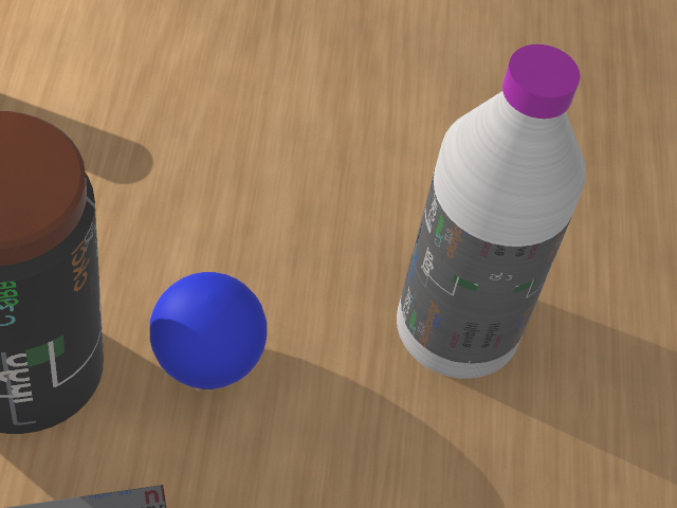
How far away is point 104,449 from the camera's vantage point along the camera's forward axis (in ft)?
2.100

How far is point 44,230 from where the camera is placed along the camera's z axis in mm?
527

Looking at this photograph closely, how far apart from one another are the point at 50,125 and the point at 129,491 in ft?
0.545

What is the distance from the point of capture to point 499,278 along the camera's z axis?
61.3cm

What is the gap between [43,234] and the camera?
527 mm

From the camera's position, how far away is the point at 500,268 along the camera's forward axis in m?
0.606

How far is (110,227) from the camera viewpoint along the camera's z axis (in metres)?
0.716

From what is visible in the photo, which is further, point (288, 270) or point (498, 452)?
point (288, 270)

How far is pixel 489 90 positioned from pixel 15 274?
0.366m

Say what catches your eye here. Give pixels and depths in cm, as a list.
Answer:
- bottle [494,219]: 58.0 cm
- ball [207,330]: 62.4 cm
- jar [14,272]: 53.4 cm

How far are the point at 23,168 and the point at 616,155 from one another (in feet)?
1.251

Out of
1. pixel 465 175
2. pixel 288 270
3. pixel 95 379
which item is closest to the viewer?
pixel 465 175

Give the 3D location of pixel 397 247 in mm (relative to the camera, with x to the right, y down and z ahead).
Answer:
(32, -4, 730)

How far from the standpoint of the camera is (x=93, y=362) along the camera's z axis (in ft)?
2.068

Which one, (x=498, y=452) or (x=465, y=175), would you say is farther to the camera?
(x=498, y=452)

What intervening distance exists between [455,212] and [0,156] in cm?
19.5

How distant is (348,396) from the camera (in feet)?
2.204

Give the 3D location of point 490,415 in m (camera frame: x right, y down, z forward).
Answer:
(0.077, 0.081, 0.674)
